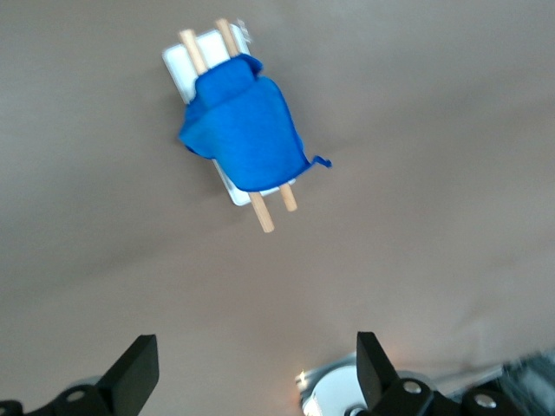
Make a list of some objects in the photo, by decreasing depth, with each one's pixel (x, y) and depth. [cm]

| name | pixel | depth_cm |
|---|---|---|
| white plastic tray | [176, 58] | 44.2 |
| wooden stick | [287, 196] | 44.1 |
| wooden stick | [266, 223] | 41.8 |
| blue cloth | [238, 118] | 35.6 |
| wooden stick | [222, 24] | 34.8 |
| wooden stick | [187, 36] | 32.2 |

